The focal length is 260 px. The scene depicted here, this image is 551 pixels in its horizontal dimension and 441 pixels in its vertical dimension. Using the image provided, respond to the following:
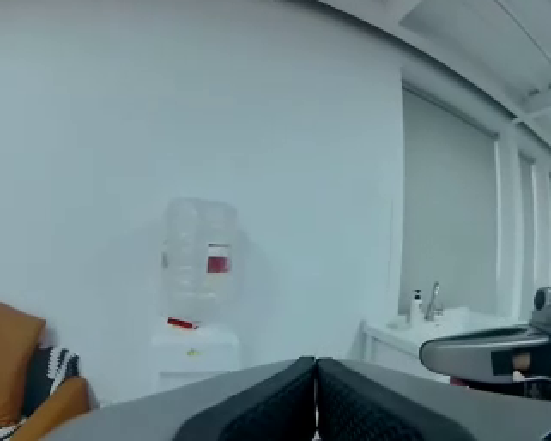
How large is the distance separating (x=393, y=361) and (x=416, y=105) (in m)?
1.894

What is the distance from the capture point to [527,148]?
2261 mm

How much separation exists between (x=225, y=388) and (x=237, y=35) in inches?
64.01

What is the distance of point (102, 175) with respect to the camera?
1.045 m

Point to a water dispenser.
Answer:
[203, 296]

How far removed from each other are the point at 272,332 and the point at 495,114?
2.884m

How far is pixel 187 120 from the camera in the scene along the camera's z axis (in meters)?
1.169

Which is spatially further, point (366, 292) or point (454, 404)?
point (366, 292)

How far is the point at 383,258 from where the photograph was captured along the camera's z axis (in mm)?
1389

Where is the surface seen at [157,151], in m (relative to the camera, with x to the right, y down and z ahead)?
(-0.534, -0.308, 1.120)

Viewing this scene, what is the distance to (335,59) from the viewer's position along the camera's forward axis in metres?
1.437

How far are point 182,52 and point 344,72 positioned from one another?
0.932 metres

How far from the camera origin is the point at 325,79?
1.398 metres

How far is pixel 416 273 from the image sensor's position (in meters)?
1.608

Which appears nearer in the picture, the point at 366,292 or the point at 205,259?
the point at 205,259

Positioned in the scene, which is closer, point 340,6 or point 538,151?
point 340,6

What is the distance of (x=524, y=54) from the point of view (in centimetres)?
140.7

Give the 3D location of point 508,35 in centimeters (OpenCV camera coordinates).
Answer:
(177.5, -152.5, 130.2)
